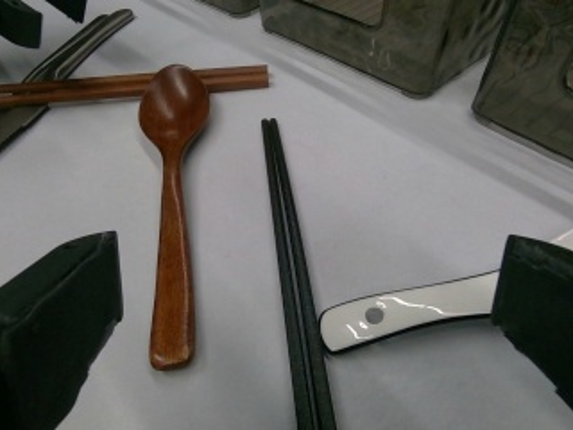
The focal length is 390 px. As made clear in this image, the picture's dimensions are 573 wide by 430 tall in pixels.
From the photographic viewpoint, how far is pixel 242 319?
14.8cm

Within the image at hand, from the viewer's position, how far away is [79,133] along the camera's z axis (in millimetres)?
232

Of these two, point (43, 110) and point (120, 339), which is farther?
point (43, 110)

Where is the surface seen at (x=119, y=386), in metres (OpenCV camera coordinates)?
(-0.059, 0.060, 0.134)

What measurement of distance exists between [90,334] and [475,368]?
12.0 cm

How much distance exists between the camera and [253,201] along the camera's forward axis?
0.611ft

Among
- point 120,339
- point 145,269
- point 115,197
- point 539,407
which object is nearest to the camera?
point 539,407

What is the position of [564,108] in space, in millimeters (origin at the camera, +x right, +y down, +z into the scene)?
(123, -47, 177)

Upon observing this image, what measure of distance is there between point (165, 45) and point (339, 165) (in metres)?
0.190

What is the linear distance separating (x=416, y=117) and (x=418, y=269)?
100mm

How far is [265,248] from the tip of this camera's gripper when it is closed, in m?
0.058

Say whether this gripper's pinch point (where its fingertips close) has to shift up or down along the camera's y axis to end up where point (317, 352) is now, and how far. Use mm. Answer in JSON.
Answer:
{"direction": "down", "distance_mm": 41}

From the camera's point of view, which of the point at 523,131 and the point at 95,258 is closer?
the point at 95,258

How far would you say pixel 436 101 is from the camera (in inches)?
8.92

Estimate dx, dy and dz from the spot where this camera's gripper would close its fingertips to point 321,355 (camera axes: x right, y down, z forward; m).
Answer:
(0.009, 0.042, 0.022)

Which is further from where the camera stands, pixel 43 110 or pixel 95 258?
pixel 43 110

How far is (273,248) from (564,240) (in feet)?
0.364

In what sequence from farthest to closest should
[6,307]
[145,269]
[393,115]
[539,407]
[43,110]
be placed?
[43,110], [393,115], [145,269], [539,407], [6,307]

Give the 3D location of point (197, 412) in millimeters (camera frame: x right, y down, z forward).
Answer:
(-29, 66, 127)

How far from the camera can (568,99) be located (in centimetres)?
17.4

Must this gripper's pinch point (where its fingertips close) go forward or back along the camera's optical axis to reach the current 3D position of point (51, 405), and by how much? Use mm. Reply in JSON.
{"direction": "back", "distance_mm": 52}

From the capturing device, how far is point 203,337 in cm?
14.4

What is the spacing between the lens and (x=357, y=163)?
19.8cm

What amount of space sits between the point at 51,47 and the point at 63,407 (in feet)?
1.120

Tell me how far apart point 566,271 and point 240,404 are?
10.1cm

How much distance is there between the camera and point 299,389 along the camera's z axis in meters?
0.128

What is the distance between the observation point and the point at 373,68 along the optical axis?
241 mm
